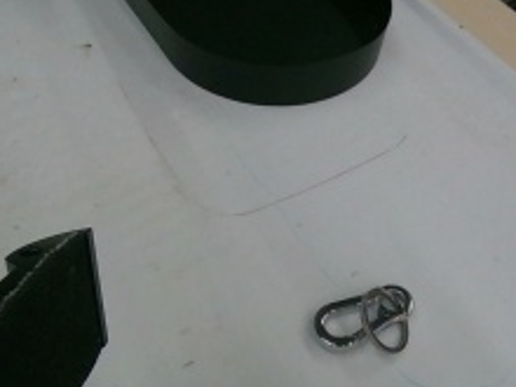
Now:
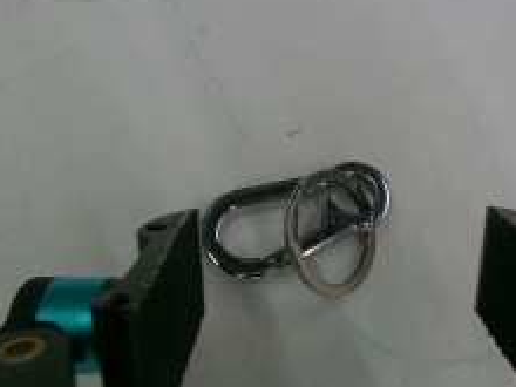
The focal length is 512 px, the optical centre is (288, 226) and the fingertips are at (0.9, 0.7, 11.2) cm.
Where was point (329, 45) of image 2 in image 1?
[368, 227]
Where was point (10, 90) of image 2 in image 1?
[205, 261]
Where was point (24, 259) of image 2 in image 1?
[221, 345]
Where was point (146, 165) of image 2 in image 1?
[279, 294]
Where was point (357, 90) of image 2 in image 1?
[386, 248]
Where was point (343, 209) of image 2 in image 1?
[389, 309]
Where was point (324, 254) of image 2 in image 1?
[383, 333]
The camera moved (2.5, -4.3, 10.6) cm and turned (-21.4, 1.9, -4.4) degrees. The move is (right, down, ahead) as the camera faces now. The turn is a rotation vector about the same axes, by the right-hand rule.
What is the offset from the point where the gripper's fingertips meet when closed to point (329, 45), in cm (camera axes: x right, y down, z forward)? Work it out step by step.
Same point in image 1: (368, 227)
Lens distortion: small
Without the rotation = (368, 227) rotated by (21.4, -1.9, 4.4) degrees = (363, 33)
Disparity in x = 363 − 329 = 34 px
Pixels from centre = 363 − 288 = 75 px
Depth = (focal length × move right − pixels from centre × move ahead) / disparity = (512 × 2.5 − 75 × 10.6) / 34 = (1280 − 795) / 34 = 485 / 34 = 14.3 cm
Right of the camera = (x − centre x) × depth / focal length = (329 − 288) × 14.3 / 512 = 1.1 cm
Down from the camera = (y − centre y) × depth / focal length = (45 − 226) × 14.3 / 512 = -5.1 cm
Offset = (right, down, depth) − fingertips = (1.1, -5.1, 14.3) − (0.9, 0.7, 11.2) = (0.2, -5.8, 3.1) cm
Between the fingers? no
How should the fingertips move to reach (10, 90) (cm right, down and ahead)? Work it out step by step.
Same point in image 1: (205, 261)
Lens distortion: small
Without the rotation = (205, 261) rotated by (21.4, -1.9, 4.4) degrees = (188, 57)
Disparity in x = 188 − 10 = 178 px
Pixels from centre = 188 − 288 = -100 px
Depth = (focal length × move right − pixels from centre × move ahead) / disparity = (512 × 2.5 − (-100) × 10.6) / 178 = (1280 − (-1060)) / 178 = 2340 / 178 = 13.1 cm
Right of the camera = (x − centre x) × depth / focal length = (10 − 288) × 13.1 / 512 = -7.1 cm
Down from the camera = (y − centre y) × depth / focal length = (90 − 226) × 13.1 / 512 = -3.5 cm
Offset = (right, down, depth) − fingertips = (-7.1, -3.5, 13.1) − (0.9, 0.7, 11.2) = (-8.0, -4.2, 1.9) cm
Between the fingers? no
